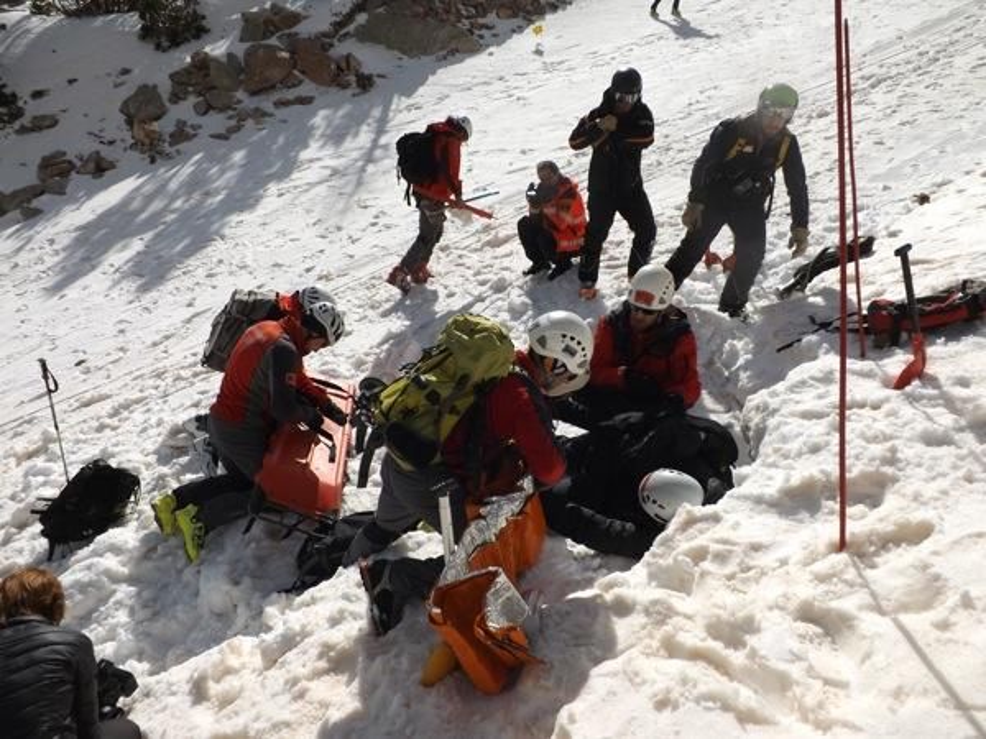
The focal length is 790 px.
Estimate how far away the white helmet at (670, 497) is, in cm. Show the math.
Edge pixels: (637, 497), (704, 497)
True size ≈ 35.0 cm
Size in pixels = 704 − 637 = 67 px
Depth = focal length × true size / size in pixels = 790 × 35.0 / 67 = 412.7 cm
